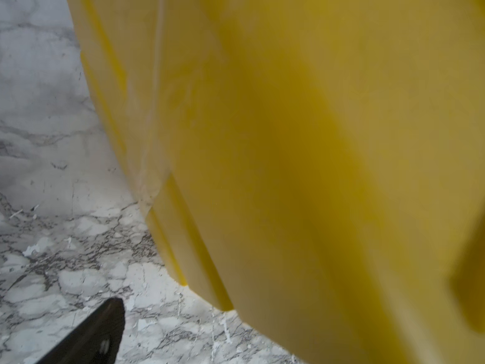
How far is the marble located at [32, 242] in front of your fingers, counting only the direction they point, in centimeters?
approximately 9.2 centimeters
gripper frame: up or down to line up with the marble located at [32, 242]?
down
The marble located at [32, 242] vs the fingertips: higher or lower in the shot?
higher
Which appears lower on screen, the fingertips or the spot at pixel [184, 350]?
the spot at pixel [184, 350]
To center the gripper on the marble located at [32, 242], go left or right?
left
